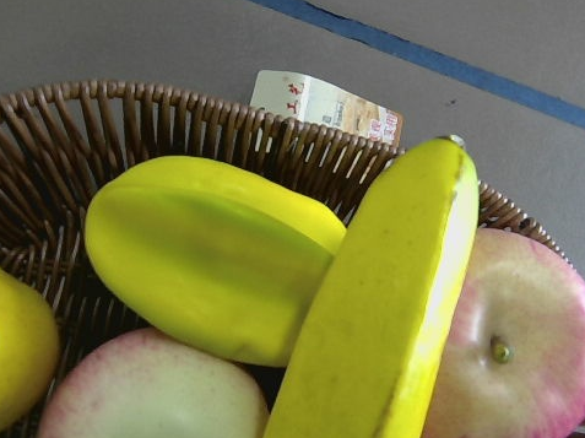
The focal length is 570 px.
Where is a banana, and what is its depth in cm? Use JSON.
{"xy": [345, 425], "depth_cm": 14.8}
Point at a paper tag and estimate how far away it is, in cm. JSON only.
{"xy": [304, 97], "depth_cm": 25.6}
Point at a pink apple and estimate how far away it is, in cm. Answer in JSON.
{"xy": [525, 358], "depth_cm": 18.0}
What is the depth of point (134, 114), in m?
0.211
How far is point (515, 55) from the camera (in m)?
0.285
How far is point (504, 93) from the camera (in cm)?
28.2
